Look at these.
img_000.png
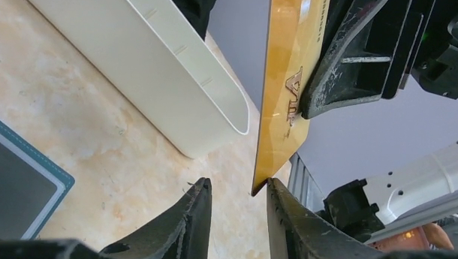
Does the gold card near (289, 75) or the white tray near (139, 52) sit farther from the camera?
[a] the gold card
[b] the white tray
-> b
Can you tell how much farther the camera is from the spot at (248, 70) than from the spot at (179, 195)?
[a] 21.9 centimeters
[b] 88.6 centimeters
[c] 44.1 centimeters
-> c
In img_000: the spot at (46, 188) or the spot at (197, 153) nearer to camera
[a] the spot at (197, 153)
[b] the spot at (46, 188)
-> b
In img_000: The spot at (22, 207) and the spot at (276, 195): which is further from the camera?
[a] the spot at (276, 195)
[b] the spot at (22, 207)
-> b
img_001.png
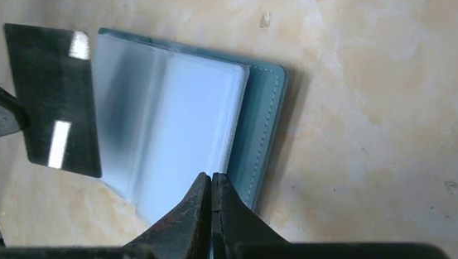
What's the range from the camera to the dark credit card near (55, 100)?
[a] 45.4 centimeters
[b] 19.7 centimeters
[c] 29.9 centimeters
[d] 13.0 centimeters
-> b
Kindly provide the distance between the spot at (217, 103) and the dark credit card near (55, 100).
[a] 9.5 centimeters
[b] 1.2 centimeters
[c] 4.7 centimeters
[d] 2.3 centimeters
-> a
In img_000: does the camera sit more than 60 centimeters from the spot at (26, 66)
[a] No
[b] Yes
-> a
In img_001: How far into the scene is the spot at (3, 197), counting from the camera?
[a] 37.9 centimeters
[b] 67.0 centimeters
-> a
